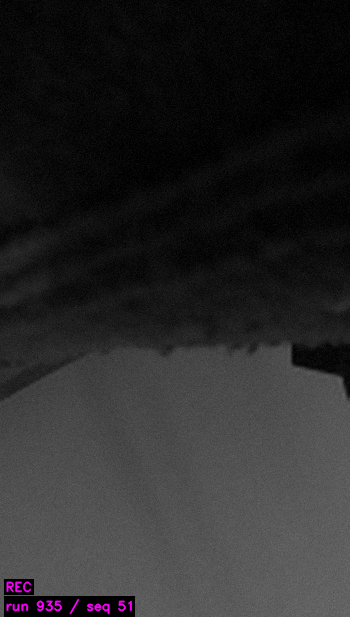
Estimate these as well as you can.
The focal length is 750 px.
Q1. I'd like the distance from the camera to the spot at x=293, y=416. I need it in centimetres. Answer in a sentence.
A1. The spot at x=293, y=416 sits 18.1 cm from the camera.

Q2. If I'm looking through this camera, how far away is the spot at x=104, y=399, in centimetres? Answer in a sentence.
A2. Seen from the camera, the spot at x=104, y=399 lies at a depth of 17.1 cm.

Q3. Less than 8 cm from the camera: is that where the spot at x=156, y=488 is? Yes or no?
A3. No

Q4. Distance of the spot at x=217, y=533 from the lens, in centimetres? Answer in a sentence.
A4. The spot at x=217, y=533 has a depth from the camera of 17.8 cm.

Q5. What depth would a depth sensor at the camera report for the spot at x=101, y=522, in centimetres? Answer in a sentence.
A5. The spot at x=101, y=522 is at a depth of 17.2 cm.

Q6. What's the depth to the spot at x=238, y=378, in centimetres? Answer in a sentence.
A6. The estimated depth of the spot at x=238, y=378 from the camera is 17.8 cm.

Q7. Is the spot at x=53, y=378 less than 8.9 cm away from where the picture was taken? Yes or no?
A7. No

